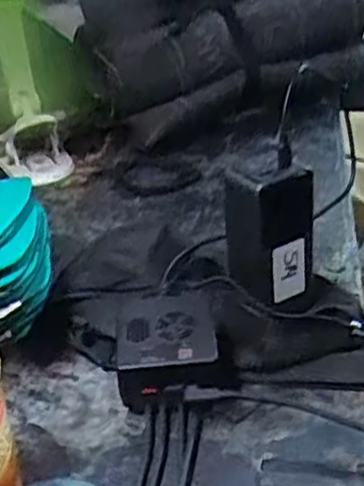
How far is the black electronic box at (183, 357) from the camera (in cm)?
55.6
